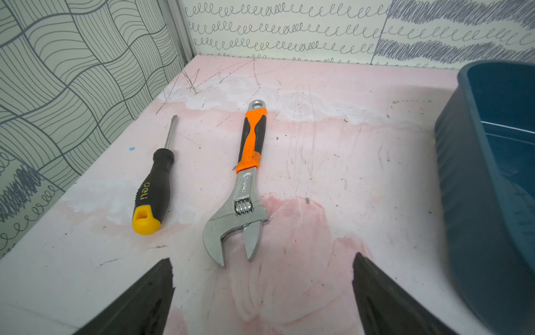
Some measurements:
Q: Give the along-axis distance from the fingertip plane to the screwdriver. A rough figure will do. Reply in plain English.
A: 76 millimetres or so.
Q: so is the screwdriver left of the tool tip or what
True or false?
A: true
